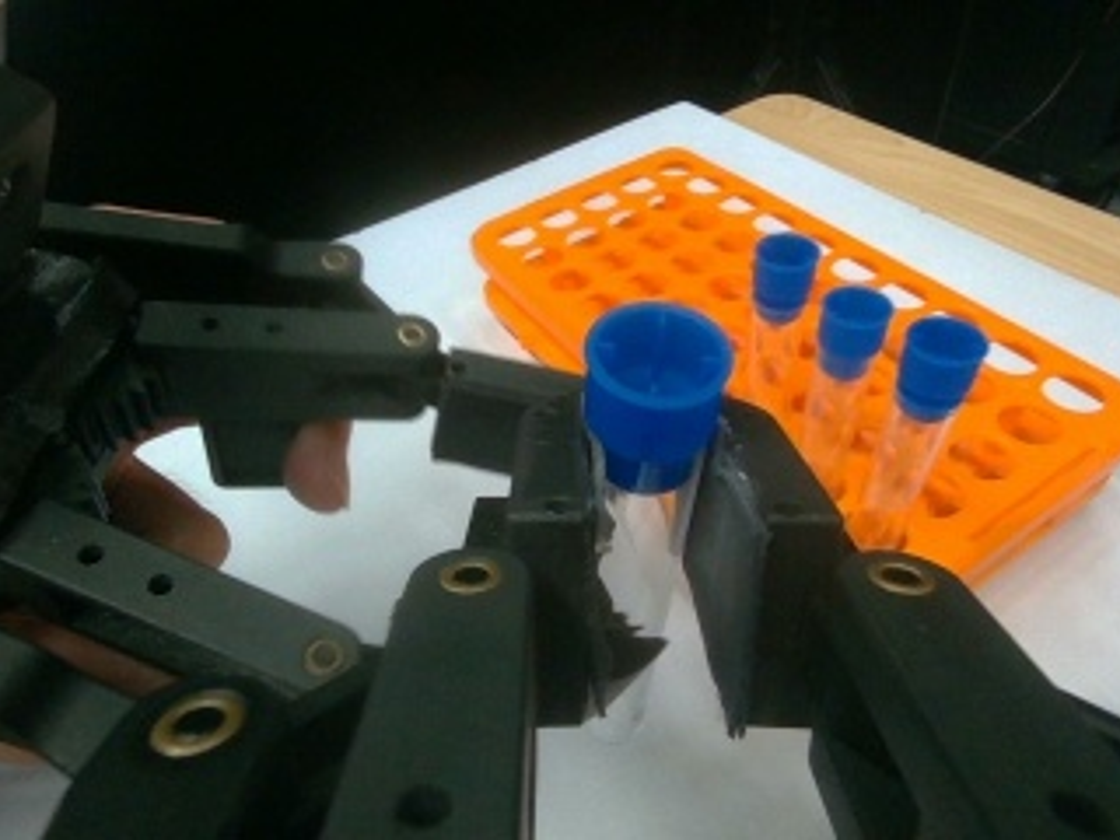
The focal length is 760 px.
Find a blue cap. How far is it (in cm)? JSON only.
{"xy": [656, 344], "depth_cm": 7.3}
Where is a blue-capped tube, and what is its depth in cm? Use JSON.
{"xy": [946, 348], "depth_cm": 15.7}
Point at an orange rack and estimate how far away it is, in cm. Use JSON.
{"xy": [642, 236], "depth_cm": 32.9}
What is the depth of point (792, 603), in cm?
7.4
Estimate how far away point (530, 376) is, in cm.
13.5
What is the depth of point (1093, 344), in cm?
32.1
